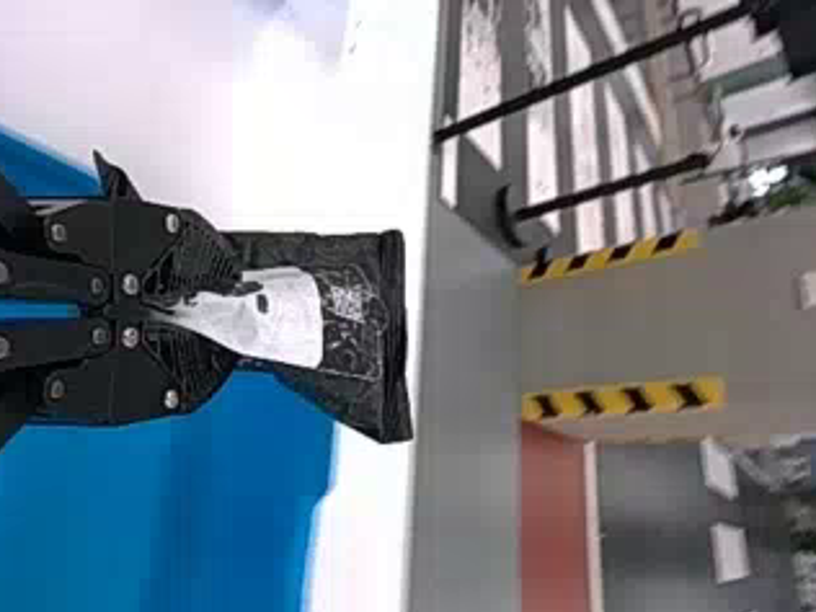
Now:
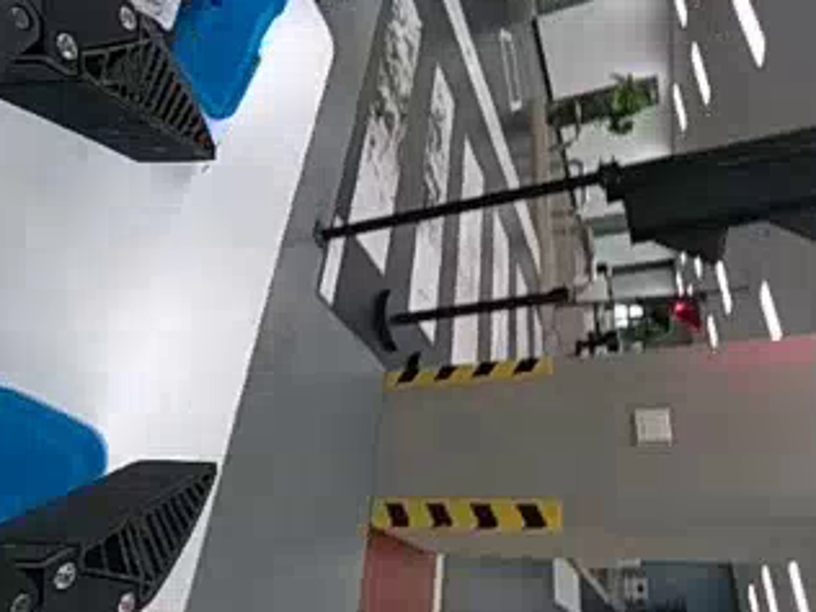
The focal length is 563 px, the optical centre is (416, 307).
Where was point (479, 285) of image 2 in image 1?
[597, 169]
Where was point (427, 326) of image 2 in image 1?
[550, 218]
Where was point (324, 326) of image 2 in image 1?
[452, 229]
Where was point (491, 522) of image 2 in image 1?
[646, 405]
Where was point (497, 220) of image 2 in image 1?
[609, 94]
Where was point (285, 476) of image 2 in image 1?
[436, 377]
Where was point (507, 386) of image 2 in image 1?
[648, 265]
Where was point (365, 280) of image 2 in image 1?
[482, 178]
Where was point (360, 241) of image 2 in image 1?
[472, 138]
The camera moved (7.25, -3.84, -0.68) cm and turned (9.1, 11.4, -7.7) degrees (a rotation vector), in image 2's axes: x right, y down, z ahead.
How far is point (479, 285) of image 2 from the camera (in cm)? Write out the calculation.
Same point in image 1: (597, 169)
Lens distortion: small
Without the rotation = (597, 169) rotated by (-9.1, -11.4, 7.7) degrees = (487, 281)
Parallax in x = 487 - 479 = 8 px, too small to triangulate
Depth ≈ 460.5 cm
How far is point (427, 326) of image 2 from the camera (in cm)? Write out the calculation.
Same point in image 1: (550, 218)
Lens distortion: small
Without the rotation = (550, 218) rotated by (-9.1, -11.4, 7.7) degrees = (439, 320)
Parallax in x = 439 - 427 = 12 px
Pixels from centre = 439 - 416 = 23 px
Depth = (focal length * move right - pixels from centre * move ahead) / parallax = (563 * 7.25 - 23 * (-0.68)) / 12 = (4081.75 - (-15.64)) / 12 = 4097.39 / 12 = 341.4 cm
